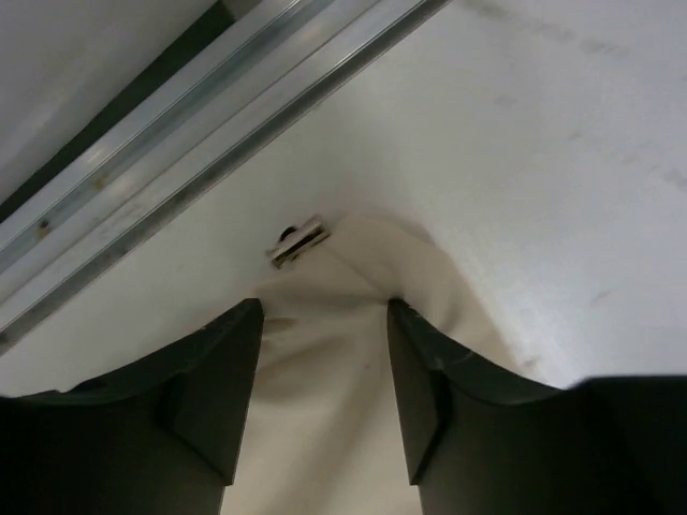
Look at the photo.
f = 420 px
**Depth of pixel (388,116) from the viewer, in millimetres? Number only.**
148

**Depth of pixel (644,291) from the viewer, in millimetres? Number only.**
153

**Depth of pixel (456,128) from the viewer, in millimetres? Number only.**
147

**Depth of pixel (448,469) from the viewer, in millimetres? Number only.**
78

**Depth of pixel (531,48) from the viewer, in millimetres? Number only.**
139

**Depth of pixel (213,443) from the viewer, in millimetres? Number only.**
99

